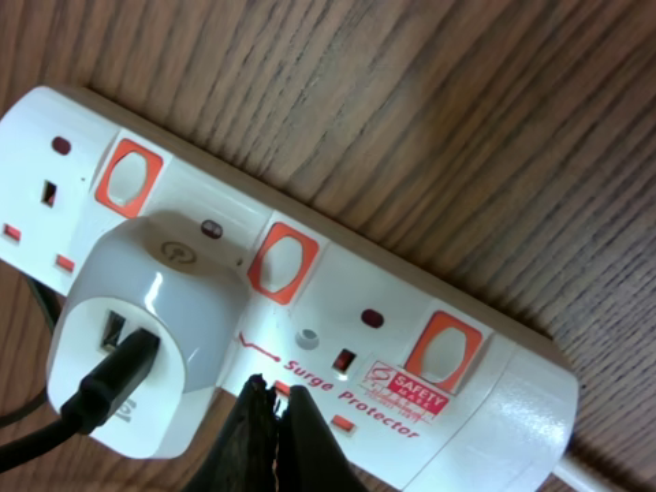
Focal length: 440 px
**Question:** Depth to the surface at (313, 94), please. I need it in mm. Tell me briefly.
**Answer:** The camera is 137 millimetres from the surface at (313, 94).

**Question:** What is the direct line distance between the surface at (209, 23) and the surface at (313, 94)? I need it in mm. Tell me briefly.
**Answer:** It's about 39 millimetres.

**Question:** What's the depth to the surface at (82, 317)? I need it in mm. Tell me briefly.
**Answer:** Approximately 107 millimetres.

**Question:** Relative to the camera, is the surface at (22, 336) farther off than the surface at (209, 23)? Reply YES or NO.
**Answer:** YES

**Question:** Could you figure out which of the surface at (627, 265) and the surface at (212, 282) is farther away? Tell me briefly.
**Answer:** The surface at (627, 265) is further away.

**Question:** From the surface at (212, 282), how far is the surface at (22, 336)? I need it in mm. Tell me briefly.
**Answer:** Roughly 144 millimetres.

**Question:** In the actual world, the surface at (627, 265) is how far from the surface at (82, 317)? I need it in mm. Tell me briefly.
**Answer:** Somewhere around 156 millimetres.

